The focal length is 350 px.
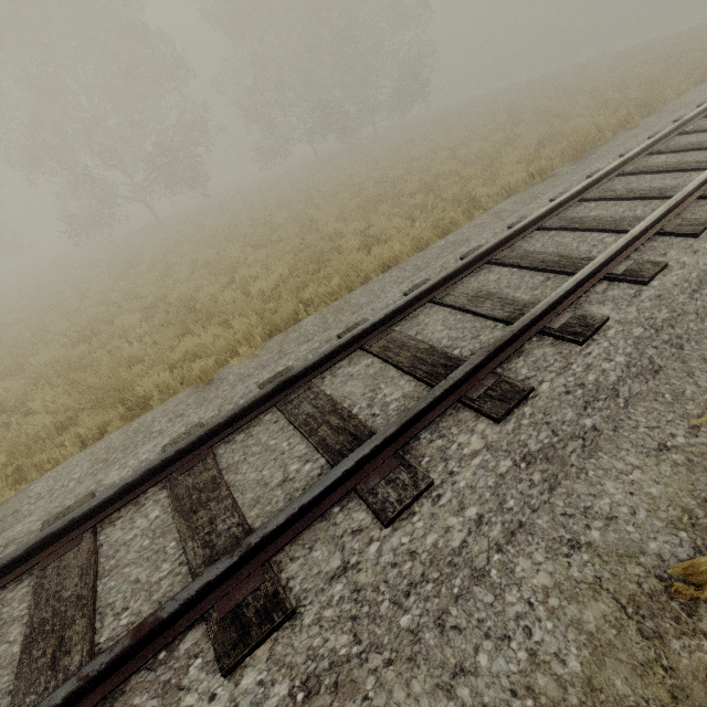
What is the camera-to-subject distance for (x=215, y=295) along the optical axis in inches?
353

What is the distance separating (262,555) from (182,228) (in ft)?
82.0

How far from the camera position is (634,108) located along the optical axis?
1110 centimetres

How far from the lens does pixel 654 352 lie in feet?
10.2

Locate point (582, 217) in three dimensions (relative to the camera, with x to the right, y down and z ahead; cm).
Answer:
(352, -209, 543)

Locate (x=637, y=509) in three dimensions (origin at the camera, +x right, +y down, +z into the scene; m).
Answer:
(1.78, 0.98, 2.22)

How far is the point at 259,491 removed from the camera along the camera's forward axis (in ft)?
10.0

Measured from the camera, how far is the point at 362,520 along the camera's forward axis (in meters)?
2.54

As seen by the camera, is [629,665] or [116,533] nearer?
[629,665]

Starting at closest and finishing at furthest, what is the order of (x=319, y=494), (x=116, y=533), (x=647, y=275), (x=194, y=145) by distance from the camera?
(x=319, y=494) → (x=116, y=533) → (x=647, y=275) → (x=194, y=145)

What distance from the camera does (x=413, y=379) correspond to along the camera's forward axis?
3.63 m

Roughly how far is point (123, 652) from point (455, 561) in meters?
2.06

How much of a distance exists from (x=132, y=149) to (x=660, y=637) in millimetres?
30667

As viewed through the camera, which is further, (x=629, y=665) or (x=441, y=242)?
(x=441, y=242)

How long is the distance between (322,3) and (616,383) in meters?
34.0

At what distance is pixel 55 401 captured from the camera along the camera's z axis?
6645mm

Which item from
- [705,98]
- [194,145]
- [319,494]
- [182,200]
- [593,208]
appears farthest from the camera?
[182,200]

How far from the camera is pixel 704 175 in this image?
4922 millimetres

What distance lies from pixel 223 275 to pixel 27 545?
8.79m

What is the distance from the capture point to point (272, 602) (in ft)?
7.30

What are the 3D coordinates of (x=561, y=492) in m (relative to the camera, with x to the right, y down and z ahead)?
(1.44, 0.96, 2.44)
